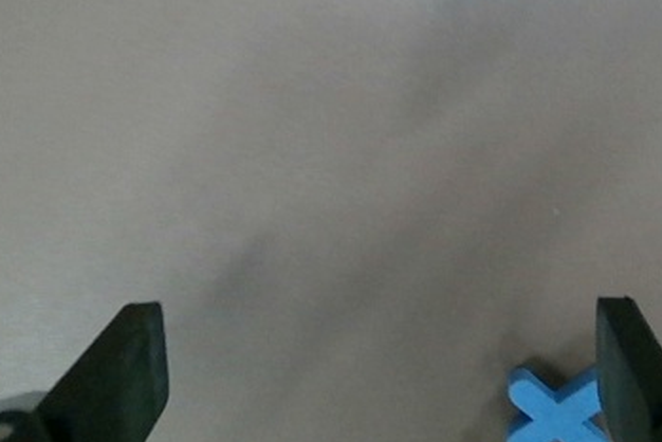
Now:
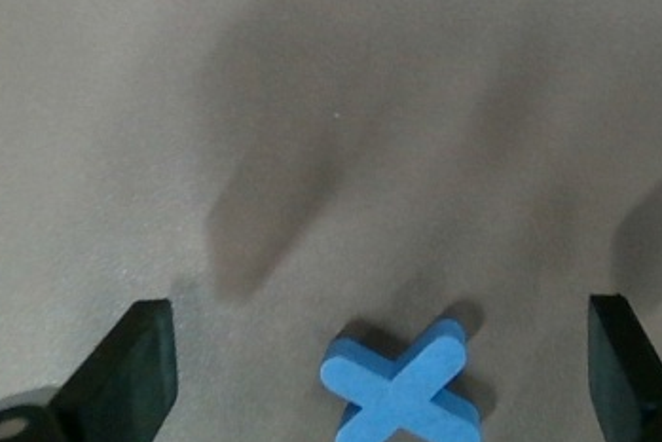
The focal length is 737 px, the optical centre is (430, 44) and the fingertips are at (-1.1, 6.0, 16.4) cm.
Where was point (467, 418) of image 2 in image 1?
[605, 439]
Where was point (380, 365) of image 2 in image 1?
[548, 392]
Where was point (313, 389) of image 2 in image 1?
[494, 401]
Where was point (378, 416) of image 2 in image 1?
[543, 428]
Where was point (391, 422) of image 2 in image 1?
[551, 433]
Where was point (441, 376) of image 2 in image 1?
[594, 406]
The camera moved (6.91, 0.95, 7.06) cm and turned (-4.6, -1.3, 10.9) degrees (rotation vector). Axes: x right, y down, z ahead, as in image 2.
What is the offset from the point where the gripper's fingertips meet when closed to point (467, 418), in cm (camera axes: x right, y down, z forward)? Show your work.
In image 1: (605, 439)
Lens distortion: small
Without the rotation = (605, 439) rotated by (4.6, 1.3, -10.9) degrees = (680, 329)
Parallax in x = 680 - 467 = 213 px
Pixels from centre = 680 - 430 = 250 px
Depth = (focal length * move right - pixels from centre * move ahead) / parallax = (737 * 6.91 - 250 * 7.06) / 213 = (5092.67 - 1765) / 213 = 3327.67 / 213 = 15.6 cm
Right of the camera = (x - centre x) * depth / focal length = (467 - 430) * 15.6 / 737 = 0.8 cm
Down from the camera = (y - centre y) * depth / focal length = (418 - 44) * 15.6 / 737 = 7.9 cm
From the fingertips = (right, down, depth) - fingertips = (0.8, 7.9, 15.6) - (-1.1, 6.0, 16.4) = (1.9, 1.9, -0.8) cm
Would the fingertips close on that exact spot? no
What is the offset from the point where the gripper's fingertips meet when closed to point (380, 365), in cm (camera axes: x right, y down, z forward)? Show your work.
In image 1: (548, 392)
Lens distortion: small
Without the rotation = (548, 392) rotated by (4.6, 1.3, -10.9) degrees = (618, 295)
Parallax in x = 618 - 380 = 238 px
Pixels from centre = 618 - 430 = 188 px
Depth = (focal length * move right - pixels from centre * move ahead) / parallax = (737 * 6.91 - 188 * 7.06) / 238 = (5092.67 - 1327.28) / 238 = 3765.39 / 238 = 15.8 cm
Right of the camera = (x - centre x) * depth / focal length = (380 - 430) * 15.8 / 737 = -1.1 cm
Down from the camera = (y - centre y) * depth / focal length = (365 - 44) * 15.8 / 737 = 6.9 cm
From the fingertips = (right, down, depth) - fingertips = (-1.1, 6.9, 15.8) - (-1.1, 6.0, 16.4) = (0.0, 0.9, -0.6) cm
Would the fingertips close on that exact spot? yes
